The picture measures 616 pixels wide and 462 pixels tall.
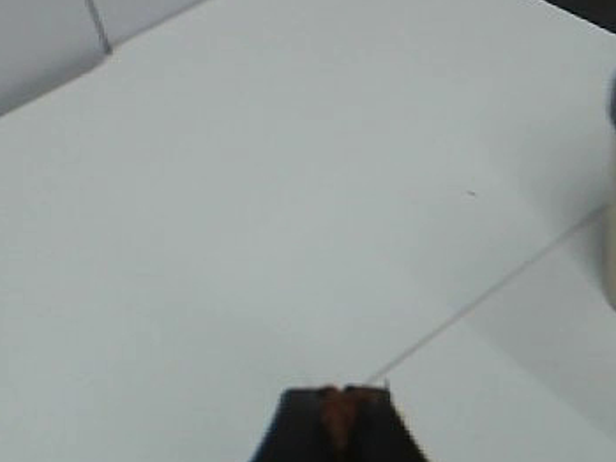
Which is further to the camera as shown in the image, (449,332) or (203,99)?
(203,99)

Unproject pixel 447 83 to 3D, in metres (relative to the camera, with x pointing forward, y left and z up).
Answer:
(0.925, -0.149, 0.158)

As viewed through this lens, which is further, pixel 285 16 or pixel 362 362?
pixel 285 16

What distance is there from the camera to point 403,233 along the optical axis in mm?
788

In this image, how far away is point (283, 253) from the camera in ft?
2.613

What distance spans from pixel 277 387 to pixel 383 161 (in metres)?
0.271

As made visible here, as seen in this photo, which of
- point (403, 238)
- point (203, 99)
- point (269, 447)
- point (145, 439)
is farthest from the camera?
point (203, 99)

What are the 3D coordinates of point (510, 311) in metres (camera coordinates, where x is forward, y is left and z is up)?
(0.709, -0.166, -0.066)

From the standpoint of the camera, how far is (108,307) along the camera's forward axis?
0.787 m

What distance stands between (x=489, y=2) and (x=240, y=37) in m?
0.298

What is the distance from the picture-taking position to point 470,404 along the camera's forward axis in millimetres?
658

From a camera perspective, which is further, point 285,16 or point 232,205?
point 285,16

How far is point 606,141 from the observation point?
0.824 metres

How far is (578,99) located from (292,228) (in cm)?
32.0

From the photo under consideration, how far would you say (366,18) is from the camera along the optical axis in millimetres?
1034

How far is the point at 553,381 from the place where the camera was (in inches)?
25.93

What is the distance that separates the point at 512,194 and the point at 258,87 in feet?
1.079

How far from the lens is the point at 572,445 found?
62.2cm

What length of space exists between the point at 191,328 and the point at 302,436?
0.663 meters

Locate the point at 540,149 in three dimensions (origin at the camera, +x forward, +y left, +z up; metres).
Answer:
(0.832, -0.224, 0.079)

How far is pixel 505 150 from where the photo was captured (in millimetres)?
838

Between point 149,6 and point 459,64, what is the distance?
39.1cm

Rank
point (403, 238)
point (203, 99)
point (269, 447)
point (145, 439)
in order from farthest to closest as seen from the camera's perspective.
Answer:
point (203, 99)
point (403, 238)
point (145, 439)
point (269, 447)
